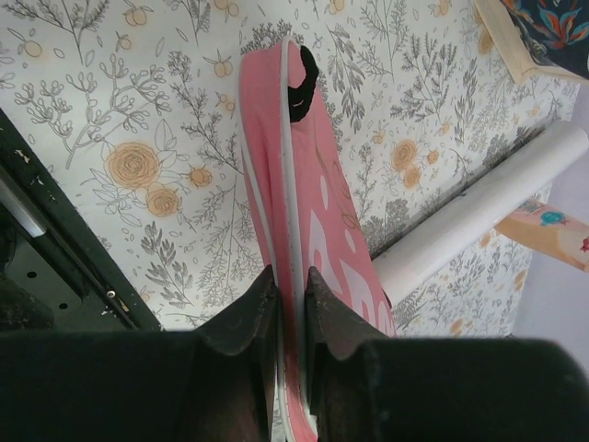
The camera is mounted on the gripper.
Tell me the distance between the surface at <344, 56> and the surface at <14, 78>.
I get 10.2 inches.
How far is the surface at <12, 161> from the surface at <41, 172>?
Straight line: 0.7 inches.
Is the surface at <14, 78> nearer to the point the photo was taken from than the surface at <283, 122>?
nope
